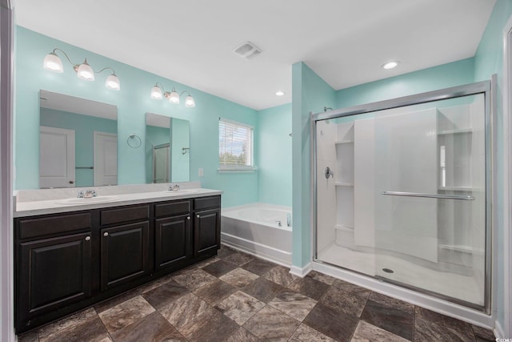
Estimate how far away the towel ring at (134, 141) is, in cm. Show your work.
Edges: (126, 141), (142, 141)
Physical size ≈ 19.2 cm
Apparent size = 142 − 126 = 16 px
Focal length ≈ 200 px
Distance from the camera = focal length × physical size ÷ apparent size = 200 × 19.2 ÷ 16 = 240.0 cm
